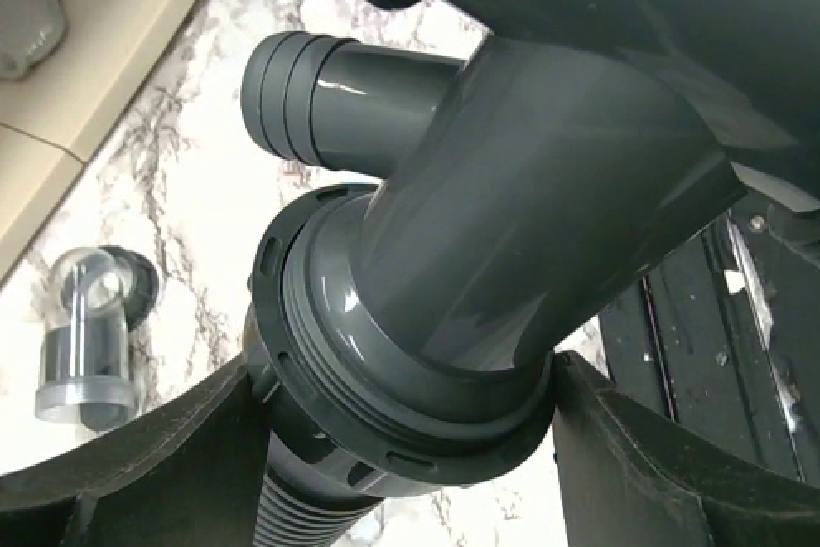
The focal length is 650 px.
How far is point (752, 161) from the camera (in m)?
0.07
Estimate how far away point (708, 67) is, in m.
0.06
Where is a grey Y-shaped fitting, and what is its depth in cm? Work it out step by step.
Location: (328, 103)
Edge pixels: (334, 170), (357, 44)
Size in the image = √((357 − 334)² + (170 − 44)²) = 128 px
Physical size ≈ 1.9 cm
Distance from the camera = focal length × physical size / size in the image = 650 × 1.9 / 128 = 9.6 cm
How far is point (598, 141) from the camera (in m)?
0.07
